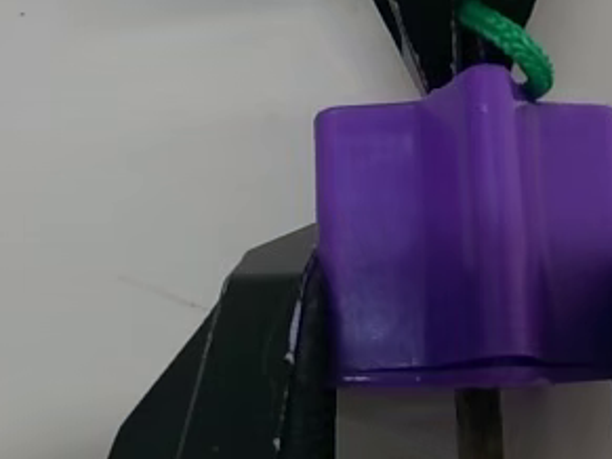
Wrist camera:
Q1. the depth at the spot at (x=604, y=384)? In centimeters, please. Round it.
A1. 9 cm

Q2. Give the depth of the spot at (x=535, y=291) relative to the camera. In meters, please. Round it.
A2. 0.08 m

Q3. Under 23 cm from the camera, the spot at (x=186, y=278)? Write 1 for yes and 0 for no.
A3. 1

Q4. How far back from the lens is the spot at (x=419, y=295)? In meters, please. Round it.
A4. 0.08 m

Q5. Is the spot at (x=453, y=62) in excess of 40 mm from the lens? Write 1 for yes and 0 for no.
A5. 1

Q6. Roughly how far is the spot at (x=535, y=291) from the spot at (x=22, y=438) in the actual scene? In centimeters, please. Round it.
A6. 6 cm

